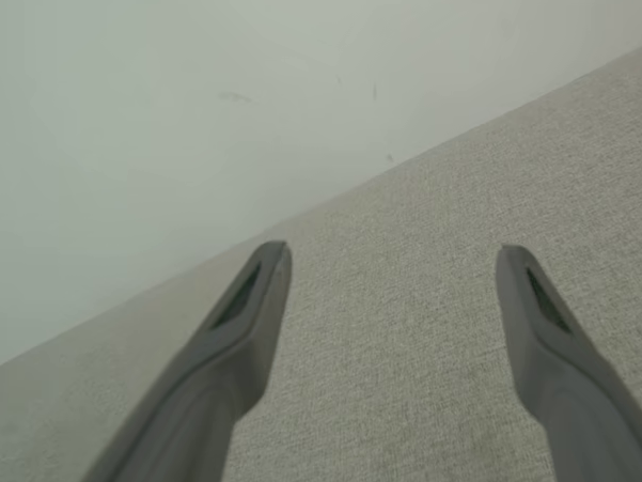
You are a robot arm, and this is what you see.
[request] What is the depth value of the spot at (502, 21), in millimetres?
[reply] 584 millimetres.
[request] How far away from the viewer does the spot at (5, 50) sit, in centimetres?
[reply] 67.4 centimetres.
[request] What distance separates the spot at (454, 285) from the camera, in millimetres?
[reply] 266 millimetres.
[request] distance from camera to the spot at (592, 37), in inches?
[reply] 22.9 inches.
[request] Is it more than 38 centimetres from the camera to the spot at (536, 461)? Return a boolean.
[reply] False
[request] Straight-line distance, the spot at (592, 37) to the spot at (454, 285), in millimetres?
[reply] 493 millimetres.
